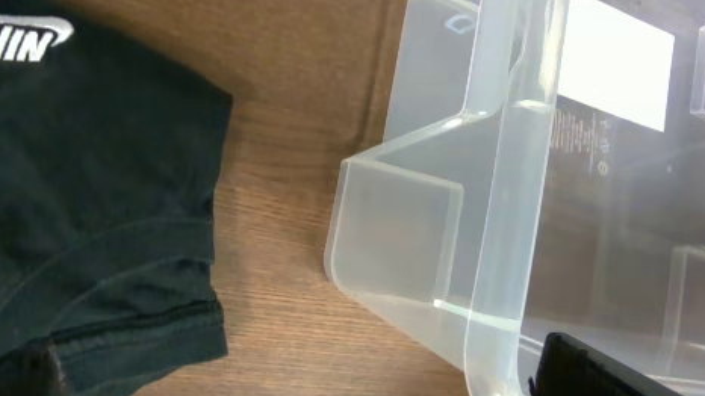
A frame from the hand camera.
<question>Give me the range from the camera to the surface at x=521, y=253.</question>
<answer>12.4 cm</answer>
<question>For my depth test, please say which of the surface at x=450, y=65 and the black Nike shirt located at x=2, y=203 is the farther object.</question>
<answer>the surface at x=450, y=65</answer>
<question>Which sits closer to the camera, the surface at x=353, y=127 or the surface at x=625, y=360, in this frame?</question>
<answer>the surface at x=353, y=127</answer>
